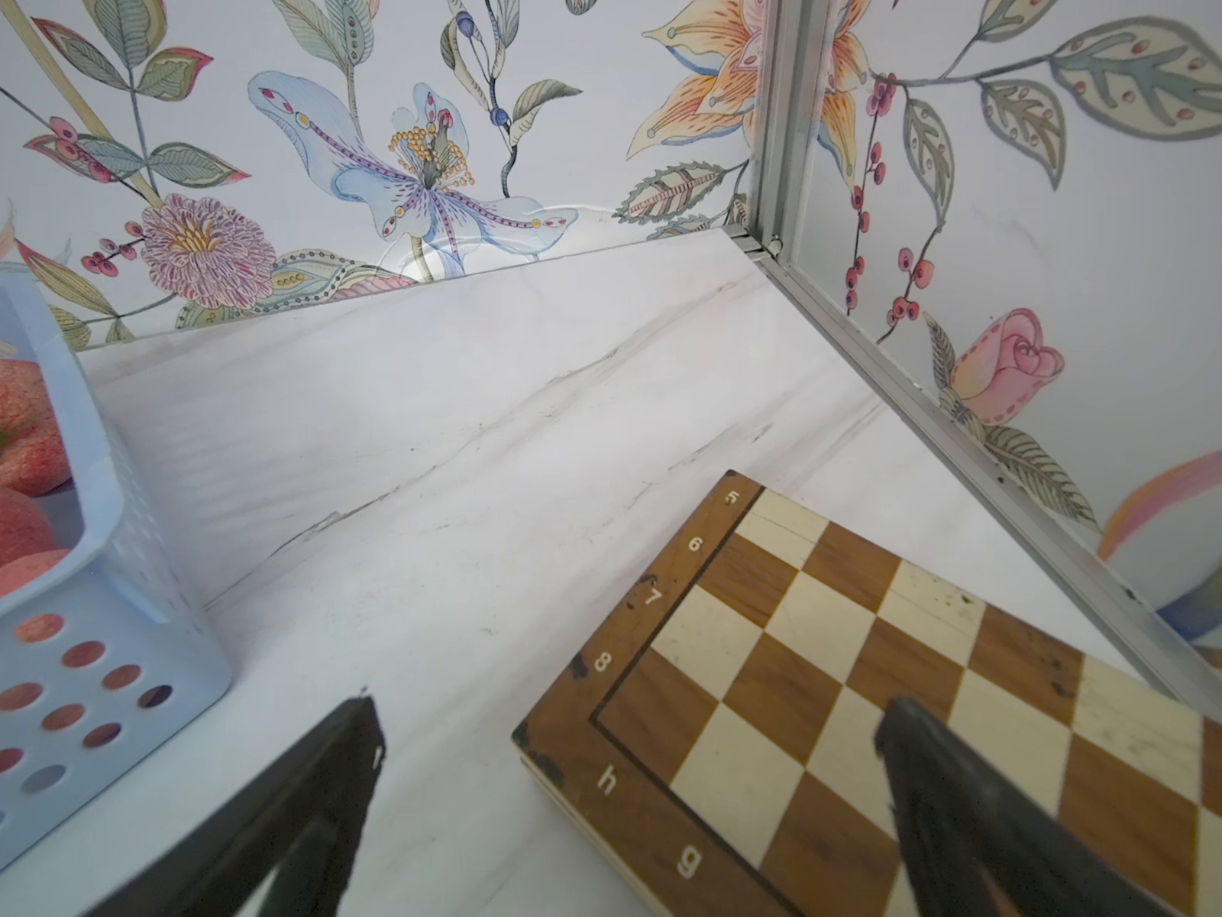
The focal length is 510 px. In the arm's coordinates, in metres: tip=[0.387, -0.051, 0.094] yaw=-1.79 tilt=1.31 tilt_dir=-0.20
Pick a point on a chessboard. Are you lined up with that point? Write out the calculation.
Chessboard: pixel (822, 636)
Spot straight below the gripper: (640, 818)
Gap right in the image ≈ 0.057 m
Gap up in the image ≈ 0.044 m
Image right, in the arm's axes = (cos(yaw), sin(yaw)) = (cos(-1.79), sin(-1.79)) = (-0.217, -0.976)
Image up, in the arm's axes = (-sin(yaw), cos(yaw)) = (0.976, -0.217)
Move = gap right × image right + gap up × image up = 0.057 × (-0.217, -0.976) + 0.044 × (0.976, -0.217) = (0.031, -0.065) m
Goal = tip + move = (0.387, -0.051) + (0.031, -0.065) = (0.418, -0.116) m
Distance to move = √(0.031² + (-0.065)²) = 0.072 m
Lined up (within 0.02 m)? 0.072 ≥ 0.02, so no
